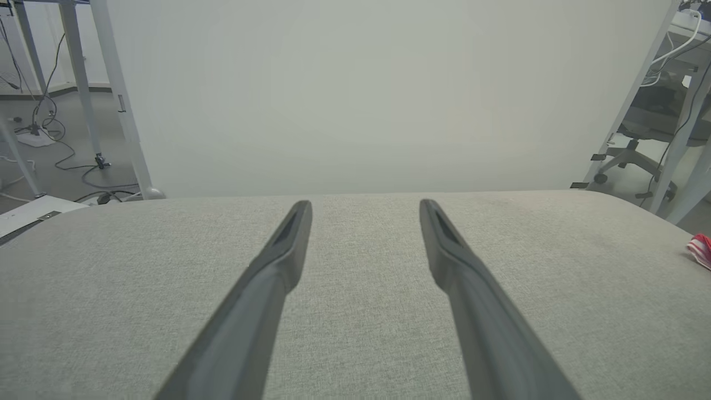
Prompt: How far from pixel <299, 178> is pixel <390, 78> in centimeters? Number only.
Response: 29.0

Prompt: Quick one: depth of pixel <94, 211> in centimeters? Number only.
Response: 34.0

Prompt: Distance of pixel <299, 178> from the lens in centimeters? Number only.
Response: 62.0

